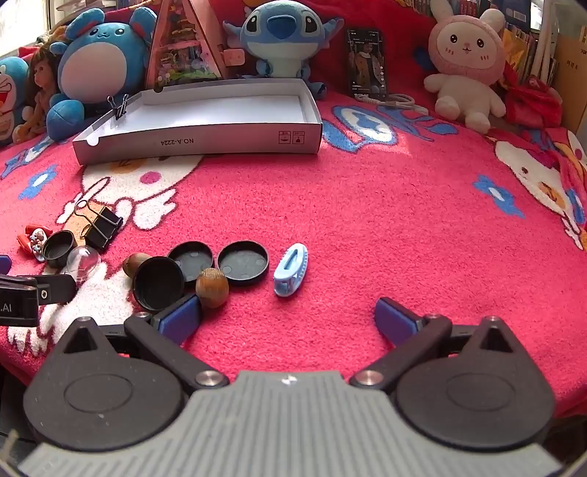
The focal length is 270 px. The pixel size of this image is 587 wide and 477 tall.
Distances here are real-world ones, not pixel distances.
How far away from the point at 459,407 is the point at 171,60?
576mm

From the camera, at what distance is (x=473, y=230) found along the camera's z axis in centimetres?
20.3

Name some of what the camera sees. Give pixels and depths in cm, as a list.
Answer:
- tilted cap [158, 283]: 14.8 cm
- light blue clip [292, 270]: 15.8 cm
- pink bunny [466, 59]: 35.5 cm
- phone [367, 62]: 45.2 cm
- small binder clip [120, 109]: 33.9 cm
- white shallow box [198, 141]: 26.3 cm

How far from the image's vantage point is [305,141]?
0.27m

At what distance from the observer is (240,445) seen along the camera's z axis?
37mm

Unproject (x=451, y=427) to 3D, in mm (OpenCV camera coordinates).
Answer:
(31, 37, 35)

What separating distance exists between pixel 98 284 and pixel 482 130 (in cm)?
57.4

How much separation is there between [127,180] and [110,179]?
2.5 cm

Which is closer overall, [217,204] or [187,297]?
[187,297]

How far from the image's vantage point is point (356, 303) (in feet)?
0.51

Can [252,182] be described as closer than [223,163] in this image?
Yes

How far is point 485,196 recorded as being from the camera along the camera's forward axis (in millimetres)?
245

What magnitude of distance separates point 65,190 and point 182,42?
0.34 m

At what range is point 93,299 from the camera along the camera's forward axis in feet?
0.47

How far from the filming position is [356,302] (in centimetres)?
15.6

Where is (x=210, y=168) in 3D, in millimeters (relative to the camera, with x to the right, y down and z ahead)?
(-78, -64, 258)

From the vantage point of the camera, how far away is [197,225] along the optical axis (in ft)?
0.66

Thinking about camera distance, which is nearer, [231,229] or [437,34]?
[231,229]
